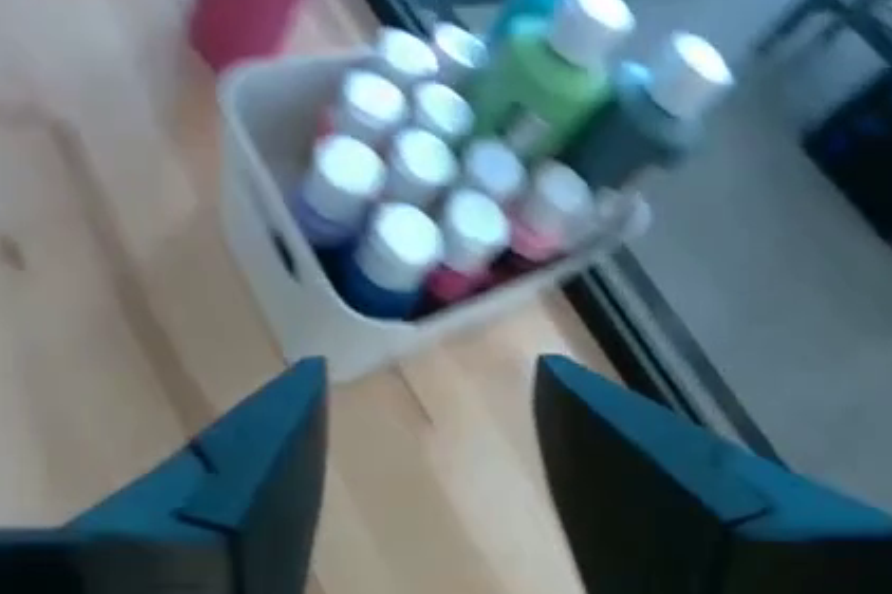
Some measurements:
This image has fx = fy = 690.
In this photo, which edge of the bottle located at column 542, row 87 faces toward the white cap located at column 692, row 77: left or right?
=> Right
Does nudging the bottle located at column 542, row 87 on its right side, as the camera sees it, move it farther or closer, relative to the white cap located at column 692, row 77?
=> Farther
